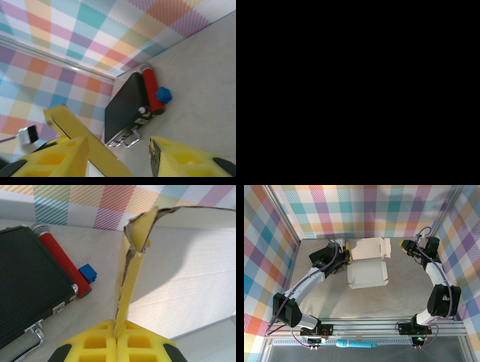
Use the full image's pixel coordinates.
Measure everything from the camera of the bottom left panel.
- lateral correction for the black case at pixel (26, 281): left
- the red tube at pixel (62, 264) forward separation from the jaw tips along the gripper's pointing direction (mm): 251
- estimated depth of the black case at pixel (26, 281) (mm): 267
- required lateral move for the red tube at pixel (62, 264): left
- fingertip plane to the small blue block at pixel (88, 273) (mm): 260
- the small blue block at pixel (88, 273) side relative to gripper (left/right): left
